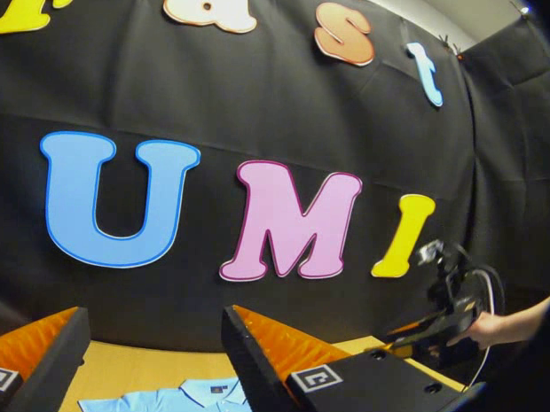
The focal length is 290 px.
**Need the camera-distance difference: the spot at column 196, row 333 minus the spot at column 40, row 125. Give it in inches. Just the number.**
10.8

**distance from camera to the spot at column 298, row 318 (inches)? Just the number.**
30.4

**Between the spot at column 196, row 333 and the spot at column 40, row 125, what's the distance (inches)? Just the number.**
27.2

**Tell me how far into the scene the spot at column 206, row 116 sits, measured from the camera. Give it in inches. Just the number.**
21.8

**hey which is further back, the spot at column 387, row 288 or the spot at column 98, row 340**
spot at column 387, row 288

